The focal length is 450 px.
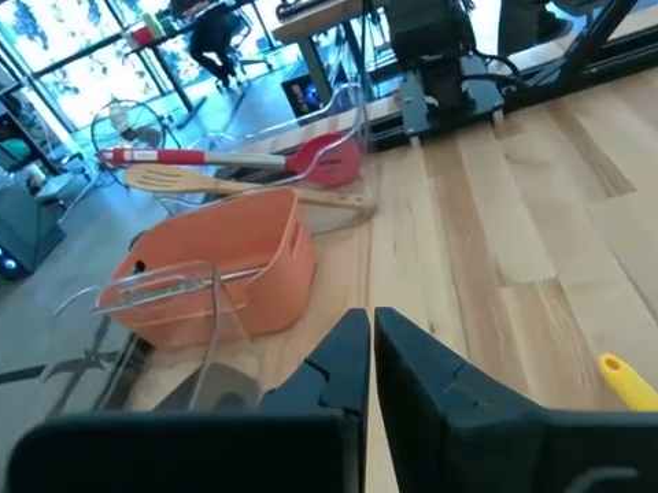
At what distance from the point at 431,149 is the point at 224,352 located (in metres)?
0.352

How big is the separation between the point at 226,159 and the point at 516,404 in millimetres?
562

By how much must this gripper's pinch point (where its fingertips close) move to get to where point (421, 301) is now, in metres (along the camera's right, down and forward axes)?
(0.068, 0.027, 0.270)

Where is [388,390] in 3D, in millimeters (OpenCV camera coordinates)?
(12, 28, 87)

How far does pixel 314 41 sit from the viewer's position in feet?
5.778

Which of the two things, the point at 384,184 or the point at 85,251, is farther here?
the point at 85,251

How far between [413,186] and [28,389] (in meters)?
2.249

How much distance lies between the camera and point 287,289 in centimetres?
39.5

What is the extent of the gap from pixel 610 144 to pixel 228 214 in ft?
1.322

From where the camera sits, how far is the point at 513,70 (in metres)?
0.575

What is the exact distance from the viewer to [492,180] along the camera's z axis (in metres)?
0.470

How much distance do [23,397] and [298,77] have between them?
2.041m

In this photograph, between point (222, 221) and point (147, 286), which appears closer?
point (147, 286)

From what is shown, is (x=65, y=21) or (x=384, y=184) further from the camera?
(x=65, y=21)

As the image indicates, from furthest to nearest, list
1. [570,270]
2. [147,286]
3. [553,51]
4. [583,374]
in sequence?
[553,51] > [147,286] > [570,270] > [583,374]

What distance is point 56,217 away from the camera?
11.973 feet

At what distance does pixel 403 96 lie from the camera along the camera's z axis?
676mm

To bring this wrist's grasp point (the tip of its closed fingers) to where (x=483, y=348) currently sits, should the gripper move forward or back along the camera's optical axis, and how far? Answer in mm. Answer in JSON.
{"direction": "forward", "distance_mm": 213}

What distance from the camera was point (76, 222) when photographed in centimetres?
352.4

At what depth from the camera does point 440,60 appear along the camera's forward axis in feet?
1.763

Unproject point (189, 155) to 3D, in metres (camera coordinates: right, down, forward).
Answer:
(-0.178, -0.116, 0.569)

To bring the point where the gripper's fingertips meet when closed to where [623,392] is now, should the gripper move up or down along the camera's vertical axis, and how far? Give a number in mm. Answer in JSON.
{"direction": "down", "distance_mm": 65}

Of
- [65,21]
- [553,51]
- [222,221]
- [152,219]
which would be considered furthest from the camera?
[65,21]

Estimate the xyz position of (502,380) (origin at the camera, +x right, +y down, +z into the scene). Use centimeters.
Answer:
(11.8, 9.1, 29.8)

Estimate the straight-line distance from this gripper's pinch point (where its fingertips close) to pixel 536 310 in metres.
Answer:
0.264

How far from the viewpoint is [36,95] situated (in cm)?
417.0

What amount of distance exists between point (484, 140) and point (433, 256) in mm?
203
